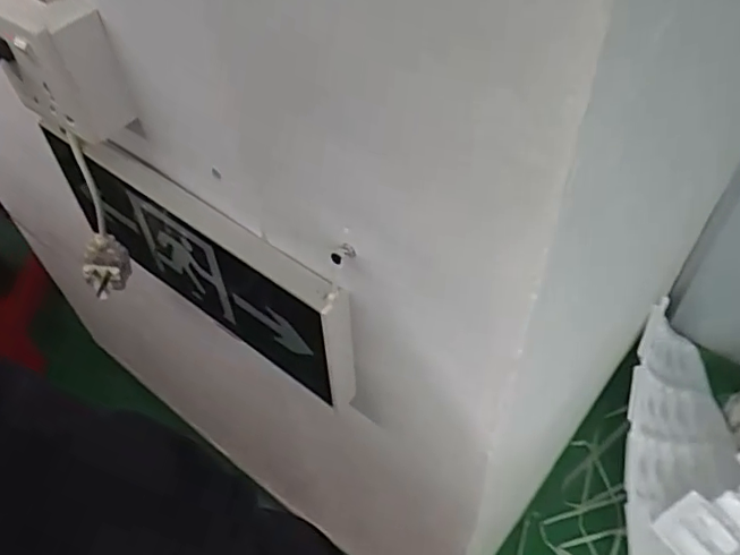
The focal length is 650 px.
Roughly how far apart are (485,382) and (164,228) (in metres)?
0.277

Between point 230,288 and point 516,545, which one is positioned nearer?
point 230,288

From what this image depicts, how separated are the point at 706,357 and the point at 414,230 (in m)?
1.282

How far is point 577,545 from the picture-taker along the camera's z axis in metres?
1.162

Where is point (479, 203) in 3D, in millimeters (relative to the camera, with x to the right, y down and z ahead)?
(48, -33, 287)

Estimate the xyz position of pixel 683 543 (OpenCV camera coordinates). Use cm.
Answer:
(51.8, 43.8, 107.9)

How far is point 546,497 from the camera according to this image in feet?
4.007

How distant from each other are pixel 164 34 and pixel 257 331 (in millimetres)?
240

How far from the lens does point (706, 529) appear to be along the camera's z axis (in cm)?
106.7

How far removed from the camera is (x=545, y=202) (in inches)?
10.67

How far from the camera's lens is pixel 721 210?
3.913 ft

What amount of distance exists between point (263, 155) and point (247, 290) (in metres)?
0.122

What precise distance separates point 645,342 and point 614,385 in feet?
0.311

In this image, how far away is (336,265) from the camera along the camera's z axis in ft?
1.330

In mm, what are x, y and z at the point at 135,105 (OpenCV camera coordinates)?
(-163, -119, 456)

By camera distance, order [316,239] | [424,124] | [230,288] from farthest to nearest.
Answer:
[230,288]
[316,239]
[424,124]

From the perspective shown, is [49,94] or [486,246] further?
[49,94]

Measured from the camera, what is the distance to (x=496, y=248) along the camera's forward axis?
318mm

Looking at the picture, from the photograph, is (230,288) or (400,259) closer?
(400,259)

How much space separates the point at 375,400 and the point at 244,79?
0.929 ft

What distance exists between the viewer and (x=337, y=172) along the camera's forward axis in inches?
13.63

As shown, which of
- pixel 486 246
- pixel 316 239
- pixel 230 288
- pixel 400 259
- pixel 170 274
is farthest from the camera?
pixel 170 274

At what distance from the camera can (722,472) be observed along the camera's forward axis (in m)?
1.240
